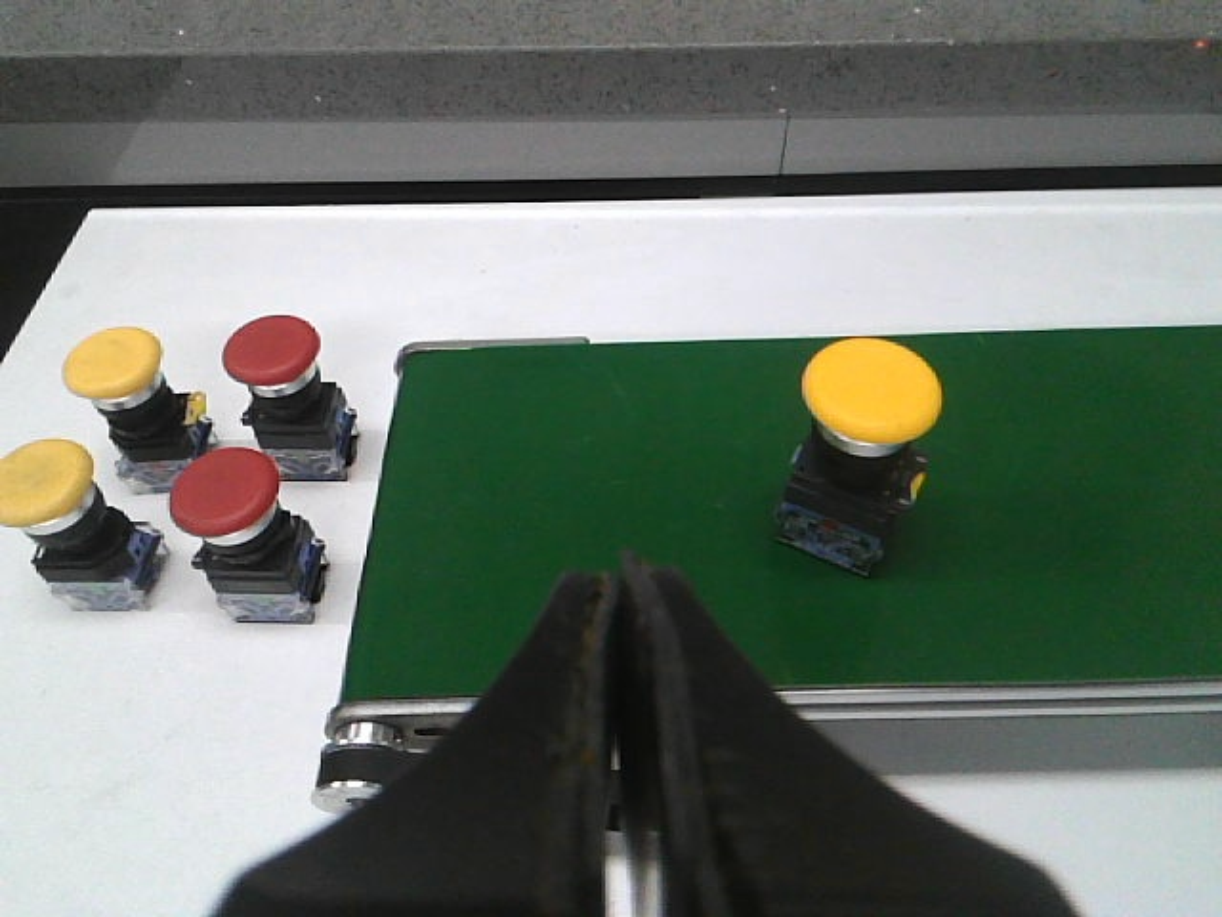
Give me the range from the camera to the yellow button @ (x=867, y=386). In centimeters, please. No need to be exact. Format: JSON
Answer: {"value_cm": 27}
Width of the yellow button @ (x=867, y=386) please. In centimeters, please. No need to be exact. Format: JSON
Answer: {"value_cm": 4}
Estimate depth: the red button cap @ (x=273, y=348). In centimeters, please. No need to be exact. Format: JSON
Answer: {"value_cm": 38}
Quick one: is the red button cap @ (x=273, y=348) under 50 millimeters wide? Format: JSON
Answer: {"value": true}
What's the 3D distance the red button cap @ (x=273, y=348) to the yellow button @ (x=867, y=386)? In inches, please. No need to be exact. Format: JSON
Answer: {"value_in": 9}
